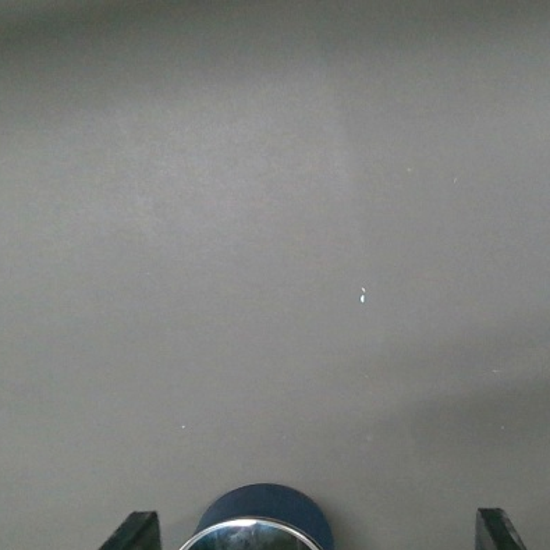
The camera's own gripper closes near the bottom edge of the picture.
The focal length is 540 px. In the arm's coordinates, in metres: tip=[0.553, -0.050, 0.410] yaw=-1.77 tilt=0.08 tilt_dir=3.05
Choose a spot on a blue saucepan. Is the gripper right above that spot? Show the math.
Blue saucepan: at (269, 508)
Where the gripper would land: (341, 336)
Offset right in the picture ≈ -0.077 m
Offset up in the picture ≈ -0.174 m
Picture right, in the arm's axes = (cos(yaw), sin(yaw)) = (cos(-1.77), sin(-1.77)) = (-0.198, -0.980)
Picture up, in the arm's axes = (-sin(yaw), cos(yaw)) = (0.980, -0.198)
Move = offset right · picture right + offset up · picture up = -0.077 · (-0.198, -0.980) + (-0.174) · (0.980, -0.198) = (-0.155, 0.110) m
Target = tip + move = (0.553, -0.050) + (-0.155, 0.110) = (0.398, 0.060) m
Length of the move = √((-0.155)² + 0.110²) = 0.190 m
Lined up (within 0.02 m)? 0.190 ≥ 0.02, so no
